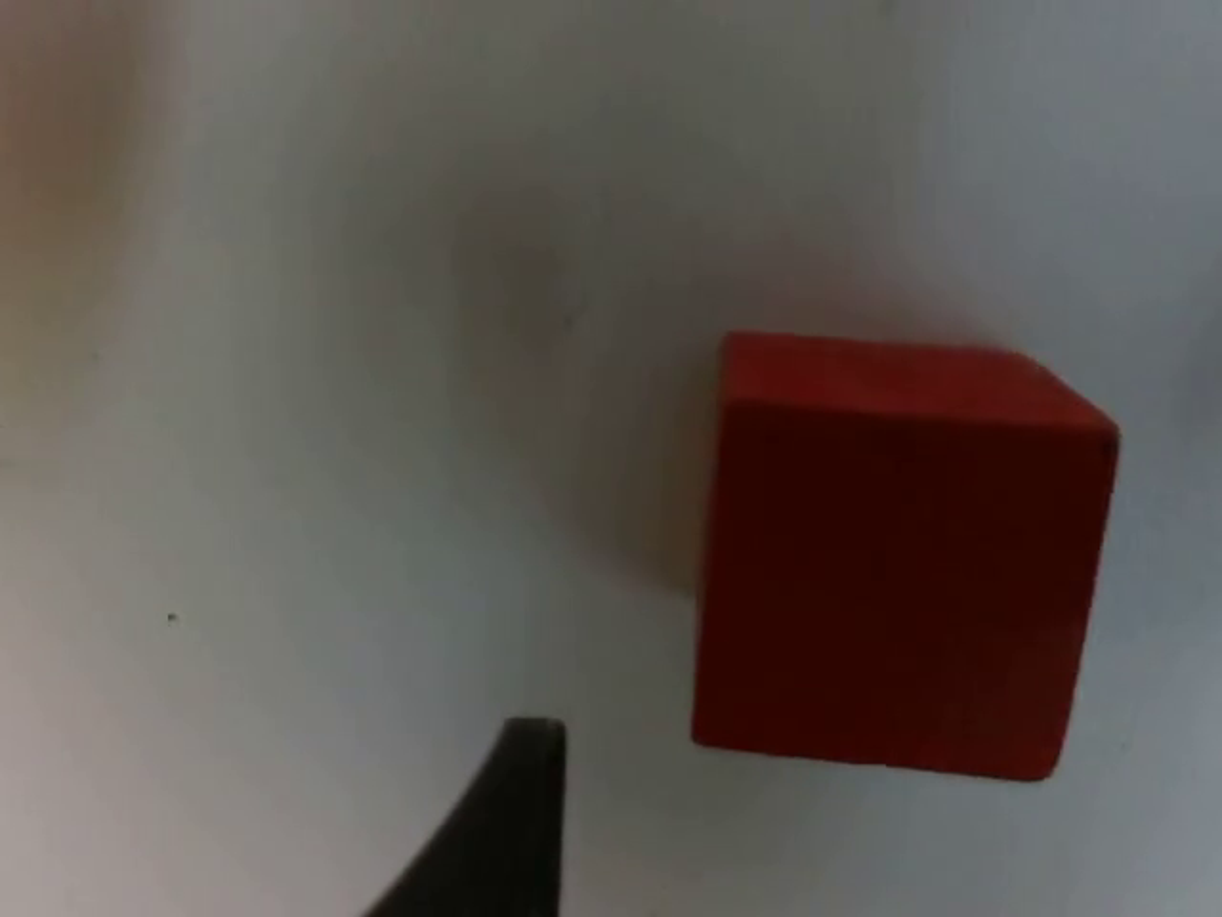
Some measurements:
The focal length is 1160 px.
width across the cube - 5 centimeters
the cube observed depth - 15 centimeters
